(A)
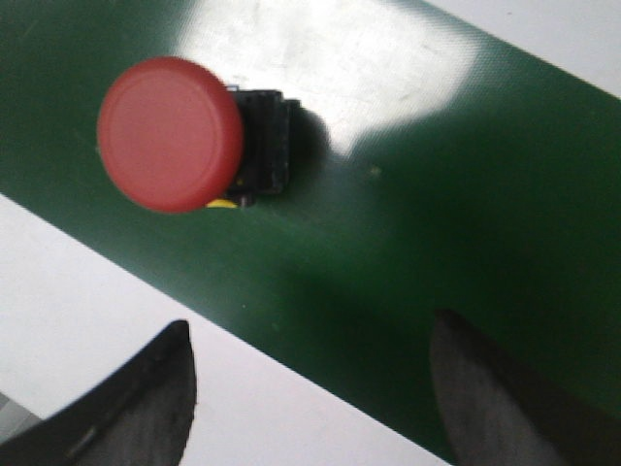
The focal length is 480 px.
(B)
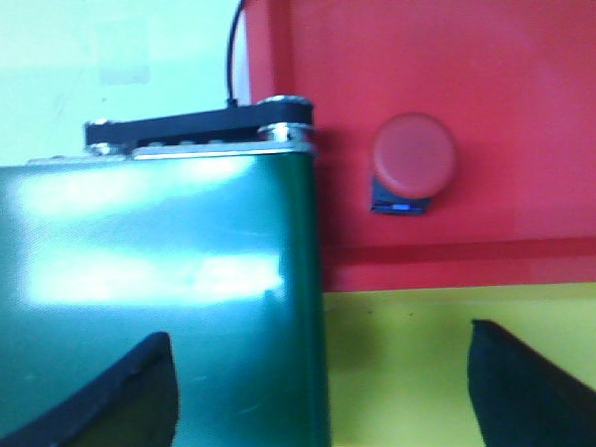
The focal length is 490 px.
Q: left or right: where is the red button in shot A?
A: left
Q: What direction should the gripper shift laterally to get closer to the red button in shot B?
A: right
